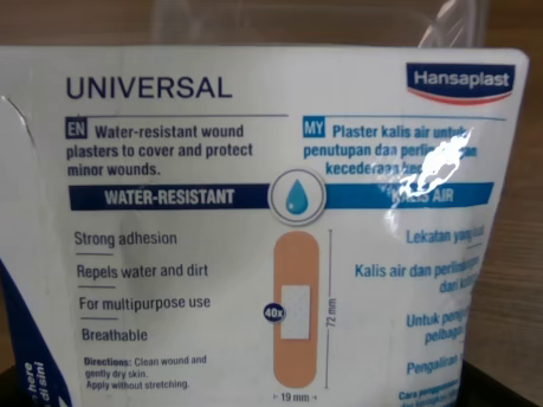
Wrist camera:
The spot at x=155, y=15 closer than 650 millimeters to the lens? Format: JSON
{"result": true}
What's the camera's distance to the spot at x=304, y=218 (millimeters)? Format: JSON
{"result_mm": 61}
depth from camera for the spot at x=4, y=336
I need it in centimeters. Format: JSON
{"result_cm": 29.1}
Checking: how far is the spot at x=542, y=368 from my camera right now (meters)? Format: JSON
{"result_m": 0.238}
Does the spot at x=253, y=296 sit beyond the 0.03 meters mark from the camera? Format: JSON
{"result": true}
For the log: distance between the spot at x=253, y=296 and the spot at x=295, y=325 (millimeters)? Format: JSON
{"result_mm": 9}
